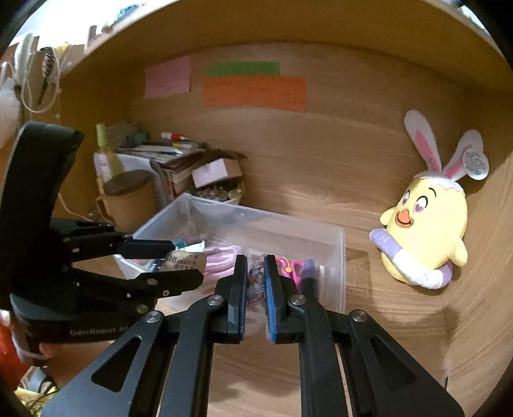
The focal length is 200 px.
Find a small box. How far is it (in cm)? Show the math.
Position in the image: (223, 168)
Edges: (213, 161), (218, 181)
Apparent size = √((218 − 213)² + (181 − 161)²) = 21 px
Real size ≈ 3.7 cm
Depth = focal length × real size / apparent size = 200 × 3.7 / 21 = 35.2 cm
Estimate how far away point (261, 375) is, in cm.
15.8
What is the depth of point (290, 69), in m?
0.272
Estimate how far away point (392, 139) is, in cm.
26.5
